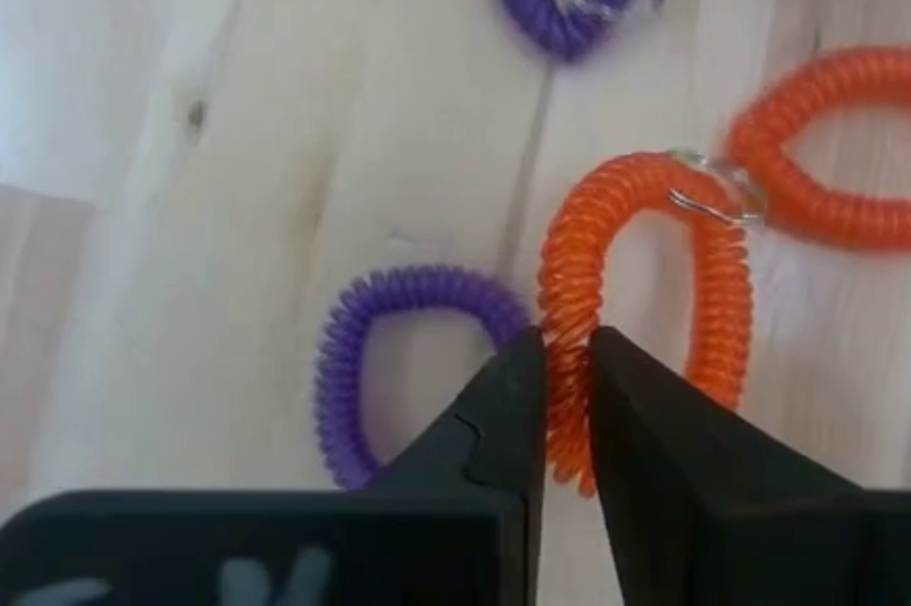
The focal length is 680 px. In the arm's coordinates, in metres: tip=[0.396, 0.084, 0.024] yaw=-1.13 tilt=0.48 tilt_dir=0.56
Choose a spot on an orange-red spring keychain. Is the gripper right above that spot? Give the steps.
Orange-red spring keychain: at (717, 195)
Going straight down, the gripper lands at: (563, 338)
Offset right in the image ≈ 0.032 m
Offset up in the image ≈ 0.029 m
Image right, in the arm's axes = (cos(yaw), sin(yaw)) = (cos(-1.13), sin(-1.13)) = (0.427, -0.904)
Image up, in the arm's axes = (-sin(yaw), cos(yaw)) = (0.904, 0.427)
Move = offset right · image right + offset up · image up = 0.032 · (0.427, -0.904) + 0.029 · (0.904, 0.427) = (0.040, -0.017) m
Target = tip + move = (0.396, 0.084) + (0.040, -0.017) = (0.436, 0.067) m
Length of the move = √(0.040² + (-0.017)²) = 0.043 m
Lined up (within 0.02 m)? 0.043 ≥ 0.02, so no
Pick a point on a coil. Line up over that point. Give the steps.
Coil: at (625, 189)
Going straight down, the gripper lands at: (563, 338)
Offset right in the image ≈ 0.011 m
Offset up in the image ≈ 0.029 m
Image right, in the arm's axes = (cos(yaw), sin(yaw)) = (cos(-1.13), sin(-1.13)) = (0.427, -0.904)
Image up, in the arm's axes = (-sin(yaw), cos(yaw)) = (0.904, 0.427)
Move = offset right · image right + offset up · image up = 0.011 · (0.427, -0.904) + 0.029 · (0.904, 0.427) = (0.031, 0.002) m
Target = tip + move = (0.396, 0.084) + (0.031, 0.002) = (0.427, 0.086) m
Length of the move = √(0.031² + 0.002²) = 0.031 m
Lined up before the move (within 0.02 m)? 0.031 ≥ 0.02, so no
